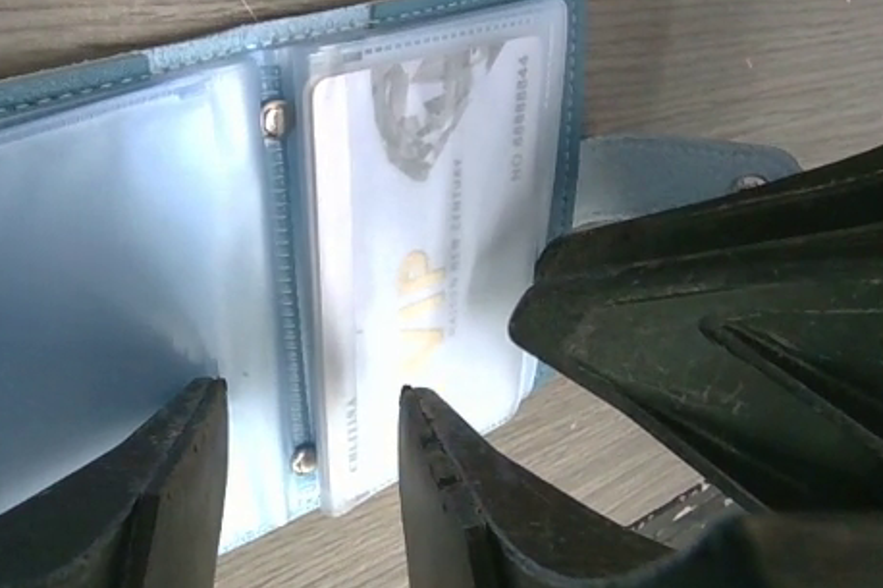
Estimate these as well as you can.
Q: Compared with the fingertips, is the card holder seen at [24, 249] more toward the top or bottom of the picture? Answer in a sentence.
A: The card holder seen at [24, 249] is closer to the top edge than the fingertips.
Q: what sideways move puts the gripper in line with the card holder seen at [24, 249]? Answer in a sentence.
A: The lateral offset of the card holder seen at [24, 249] from the gripper fingertips is 0.040m left.
